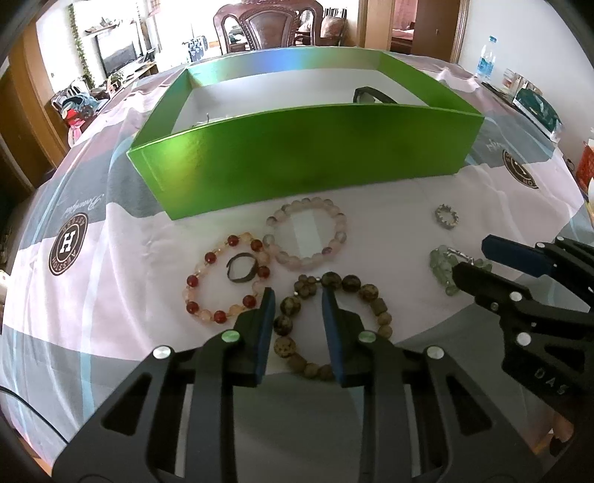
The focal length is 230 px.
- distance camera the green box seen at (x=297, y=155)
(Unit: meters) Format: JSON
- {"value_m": 0.139}
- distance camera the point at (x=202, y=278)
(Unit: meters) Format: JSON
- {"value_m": 0.136}
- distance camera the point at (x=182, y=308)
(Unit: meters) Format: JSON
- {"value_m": 0.125}
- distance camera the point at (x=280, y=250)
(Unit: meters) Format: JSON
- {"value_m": 0.145}
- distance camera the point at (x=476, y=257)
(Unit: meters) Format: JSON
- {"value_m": 0.137}
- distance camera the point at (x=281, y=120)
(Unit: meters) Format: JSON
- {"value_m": 0.116}
